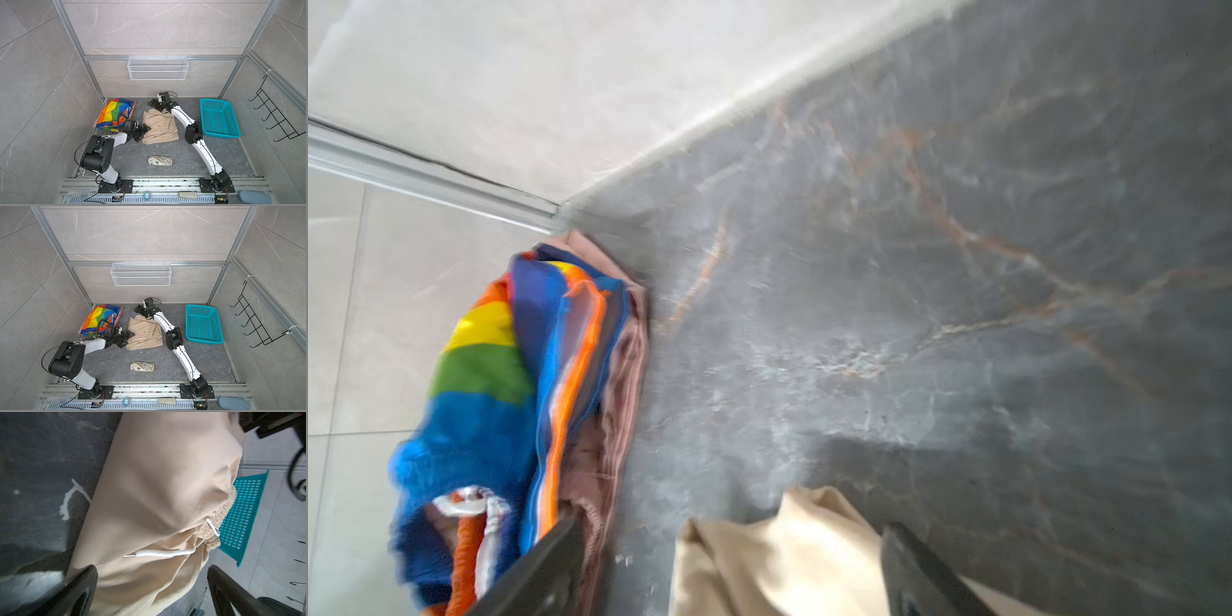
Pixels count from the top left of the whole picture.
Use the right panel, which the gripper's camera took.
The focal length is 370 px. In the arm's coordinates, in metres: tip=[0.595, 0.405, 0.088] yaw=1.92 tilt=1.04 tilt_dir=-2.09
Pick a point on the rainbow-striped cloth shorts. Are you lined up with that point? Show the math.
Rainbow-striped cloth shorts: pixel (484, 386)
Spot straight below the gripper: (843, 506)
Offset right in the picture: about -0.222 m
Offset up in the picture: about 0.052 m
Picture right, in the arm's axes = (cos(yaw), sin(yaw)) = (cos(1.92), sin(1.92)) = (-0.342, 0.940)
Picture up, in the arm's axes = (-sin(yaw), cos(yaw)) = (-0.940, -0.342)
Move = offset right * picture right + offset up * picture up = -0.222 * (-0.342, 0.940) + 0.052 * (-0.940, -0.342) = (0.027, -0.226) m
Goal = tip + move = (0.595, 0.405) + (0.027, -0.226) = (0.622, 0.179) m
Length of the move = sqrt(0.027^2 + (-0.226)^2) = 0.228 m
Lined up (within 0.02 m)? 0.228 >= 0.02, so no
